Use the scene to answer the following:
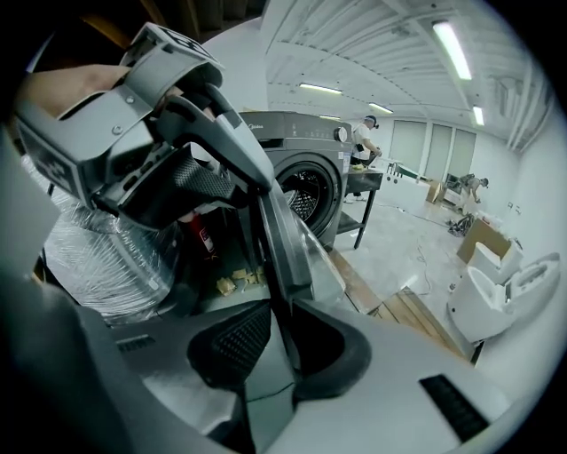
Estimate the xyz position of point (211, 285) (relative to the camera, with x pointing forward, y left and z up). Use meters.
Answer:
(0.752, 0.460, -0.371)

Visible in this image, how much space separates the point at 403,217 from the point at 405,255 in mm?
1147

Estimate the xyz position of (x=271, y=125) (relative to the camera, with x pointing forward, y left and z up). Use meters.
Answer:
(0.373, 0.040, 0.325)

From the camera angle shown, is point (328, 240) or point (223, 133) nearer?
point (223, 133)

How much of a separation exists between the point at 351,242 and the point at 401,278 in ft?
2.14

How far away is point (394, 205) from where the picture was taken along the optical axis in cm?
239.9

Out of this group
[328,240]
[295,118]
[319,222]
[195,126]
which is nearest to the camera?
[195,126]

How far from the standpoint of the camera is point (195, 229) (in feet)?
2.48

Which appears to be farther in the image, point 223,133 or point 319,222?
point 319,222

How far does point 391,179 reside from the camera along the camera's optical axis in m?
2.50

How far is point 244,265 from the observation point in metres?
0.89

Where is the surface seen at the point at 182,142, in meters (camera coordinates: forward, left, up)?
(0.075, 0.074, 0.062)

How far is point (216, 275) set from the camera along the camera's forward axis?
0.81m

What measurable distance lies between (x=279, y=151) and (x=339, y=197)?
1.377ft

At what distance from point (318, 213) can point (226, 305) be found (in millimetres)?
742

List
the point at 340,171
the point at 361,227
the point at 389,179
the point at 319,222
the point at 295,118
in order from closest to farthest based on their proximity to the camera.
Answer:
the point at 295,118
the point at 340,171
the point at 319,222
the point at 361,227
the point at 389,179

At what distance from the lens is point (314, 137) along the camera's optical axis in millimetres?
451

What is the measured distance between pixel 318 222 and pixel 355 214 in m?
1.66

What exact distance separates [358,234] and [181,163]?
1.48m

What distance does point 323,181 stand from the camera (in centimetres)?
61.8

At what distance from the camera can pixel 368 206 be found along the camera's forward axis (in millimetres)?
1089

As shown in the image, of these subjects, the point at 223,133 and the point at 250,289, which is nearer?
the point at 223,133

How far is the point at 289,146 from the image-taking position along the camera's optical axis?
42.9cm
